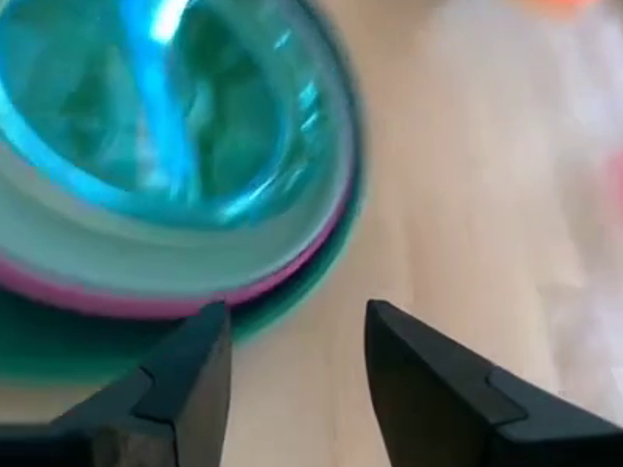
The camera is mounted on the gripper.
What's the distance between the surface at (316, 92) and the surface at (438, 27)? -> 21.7 cm.
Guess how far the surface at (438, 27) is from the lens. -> 40.6 cm.
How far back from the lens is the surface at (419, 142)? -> 32.9 cm.
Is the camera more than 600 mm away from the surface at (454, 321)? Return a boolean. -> False
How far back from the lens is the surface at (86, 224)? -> 14.8 cm.
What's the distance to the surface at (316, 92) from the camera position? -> 23.4 cm.
